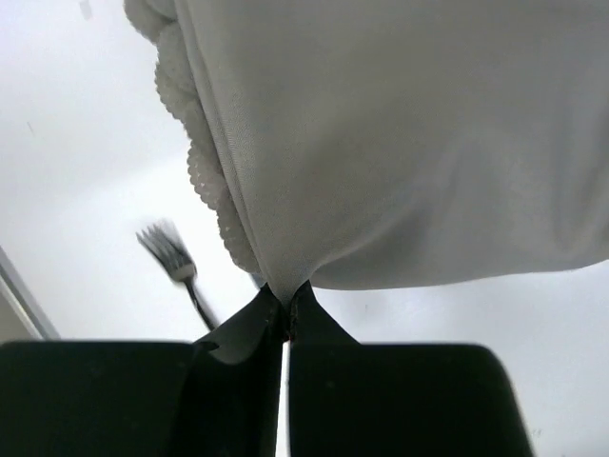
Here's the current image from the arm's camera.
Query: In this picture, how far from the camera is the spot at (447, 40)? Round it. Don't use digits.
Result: Eighteen centimetres
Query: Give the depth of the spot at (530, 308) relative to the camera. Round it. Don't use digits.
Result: Thirty-two centimetres
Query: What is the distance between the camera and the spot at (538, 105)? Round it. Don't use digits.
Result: Twenty centimetres
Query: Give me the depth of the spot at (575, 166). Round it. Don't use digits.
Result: Twenty-one centimetres
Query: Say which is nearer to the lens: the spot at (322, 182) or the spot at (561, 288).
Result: The spot at (322, 182)
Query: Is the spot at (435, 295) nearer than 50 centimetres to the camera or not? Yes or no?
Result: Yes
